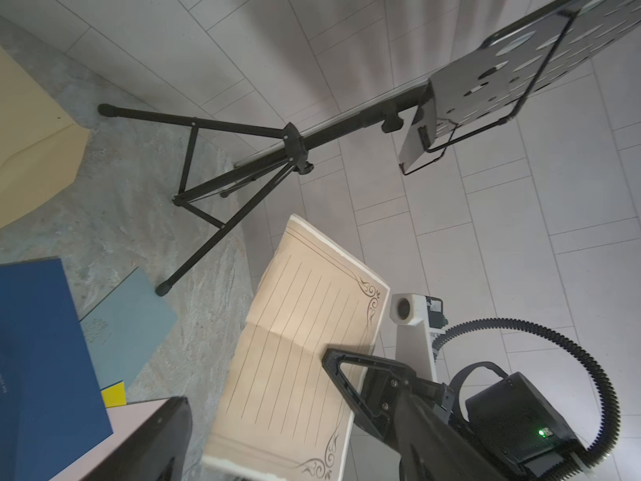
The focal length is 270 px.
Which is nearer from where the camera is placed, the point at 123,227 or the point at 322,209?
the point at 123,227

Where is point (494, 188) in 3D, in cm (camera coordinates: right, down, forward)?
(37.1, -10.4, 62.7)

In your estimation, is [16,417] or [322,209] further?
[322,209]

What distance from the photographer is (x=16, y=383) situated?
0.22 m

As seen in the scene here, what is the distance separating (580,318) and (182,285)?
77.4 centimetres

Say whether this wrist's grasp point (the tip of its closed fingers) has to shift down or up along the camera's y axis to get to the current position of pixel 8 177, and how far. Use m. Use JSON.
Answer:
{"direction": "up", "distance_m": 0.123}

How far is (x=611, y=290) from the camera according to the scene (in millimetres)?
561

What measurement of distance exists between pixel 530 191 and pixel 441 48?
32.9 centimetres

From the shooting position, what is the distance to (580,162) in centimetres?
58.8

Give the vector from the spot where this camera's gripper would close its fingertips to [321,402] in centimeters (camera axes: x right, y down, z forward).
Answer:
(1.0, 8.1, 14.3)

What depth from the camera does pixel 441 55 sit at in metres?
0.59

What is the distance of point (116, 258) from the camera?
1.229ft

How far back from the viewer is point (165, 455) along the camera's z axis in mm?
72

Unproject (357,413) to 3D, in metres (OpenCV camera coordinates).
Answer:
(0.033, 0.151, 0.247)

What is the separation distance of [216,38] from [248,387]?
1.574ft

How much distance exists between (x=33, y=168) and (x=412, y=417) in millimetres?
462

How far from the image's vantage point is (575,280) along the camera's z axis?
577 mm

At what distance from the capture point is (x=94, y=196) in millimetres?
366

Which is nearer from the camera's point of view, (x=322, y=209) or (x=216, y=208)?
(x=216, y=208)

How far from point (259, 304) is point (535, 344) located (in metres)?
0.62

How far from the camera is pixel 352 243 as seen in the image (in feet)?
2.32

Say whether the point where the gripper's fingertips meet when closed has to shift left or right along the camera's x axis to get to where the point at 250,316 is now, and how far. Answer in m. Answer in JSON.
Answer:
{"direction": "left", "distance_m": 0.052}

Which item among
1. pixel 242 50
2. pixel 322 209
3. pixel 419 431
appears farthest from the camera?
pixel 322 209

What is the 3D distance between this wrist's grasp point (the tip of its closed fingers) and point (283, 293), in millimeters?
152

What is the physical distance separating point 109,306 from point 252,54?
0.45m

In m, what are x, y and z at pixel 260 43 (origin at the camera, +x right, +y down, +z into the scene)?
(-0.104, -0.308, 0.457)

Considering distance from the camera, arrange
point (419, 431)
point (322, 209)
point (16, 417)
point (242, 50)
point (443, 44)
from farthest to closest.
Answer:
point (322, 209) > point (443, 44) > point (242, 50) > point (16, 417) > point (419, 431)
